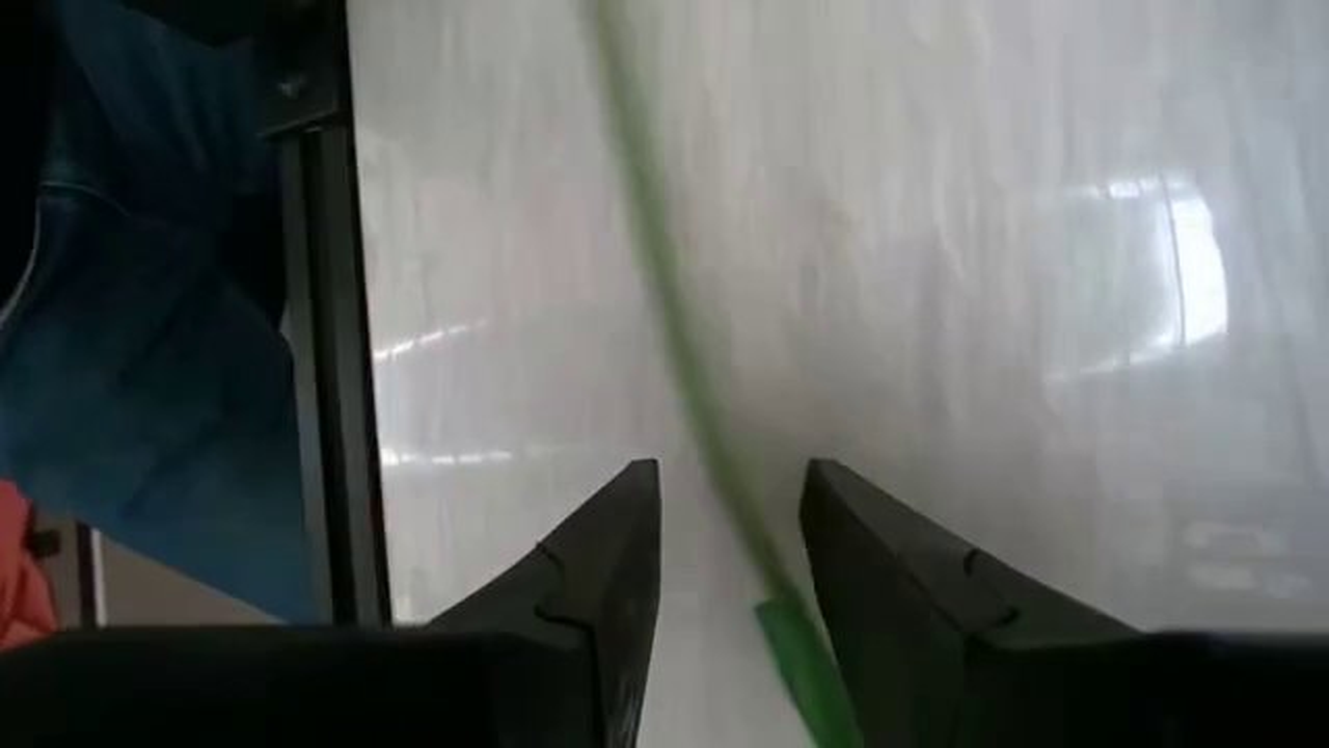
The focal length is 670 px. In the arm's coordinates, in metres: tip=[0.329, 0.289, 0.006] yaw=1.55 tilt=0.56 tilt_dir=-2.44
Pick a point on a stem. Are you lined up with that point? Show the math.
Stem: at (686, 375)
Spot straight below the gripper: (736, 489)
Error right in the picture ≈ -0.008 m
Error up in the picture ≈ 0.019 m
Picture right, in the arm's axes = (cos(yaw), sin(yaw)) = (cos(1.55), sin(1.55)) = (0.021, 1.000)
Picture up, in the arm's axes = (-sin(yaw), cos(yaw)) = (-1.000, 0.021)
Move = error right × picture right + error up × picture up = -0.008 × (0.021, 1.000) + 0.019 × (-1.000, 0.021) = (-0.019, -0.008) m
New position = tip + move = (0.329, 0.289) + (-0.019, -0.008) = (0.310, 0.281) m
Length of the move = √((-0.019)² + (-0.008)²) = 0.021 m
Lined up (within 0.02 m)? 0.021 ≥ 0.02, so no
